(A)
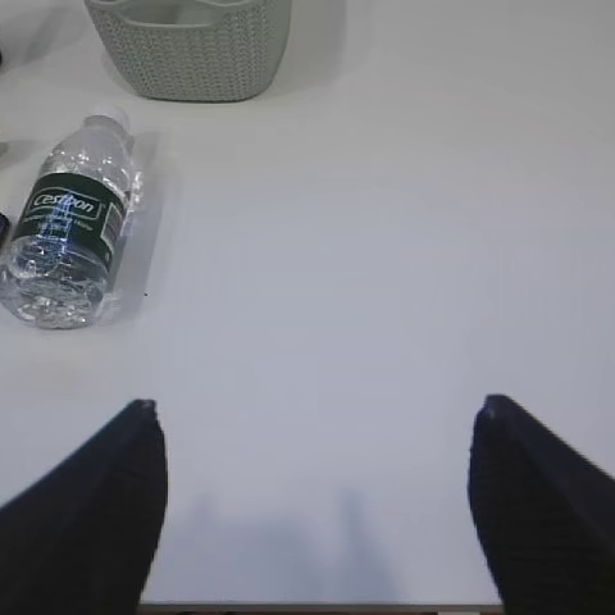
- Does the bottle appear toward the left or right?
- left
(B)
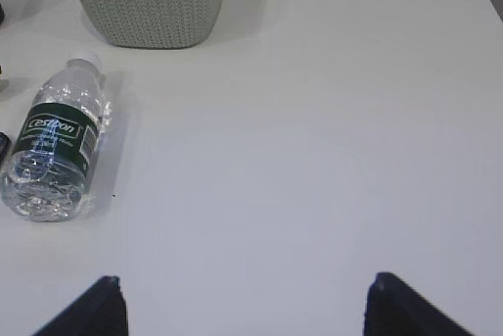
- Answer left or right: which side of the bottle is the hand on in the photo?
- right
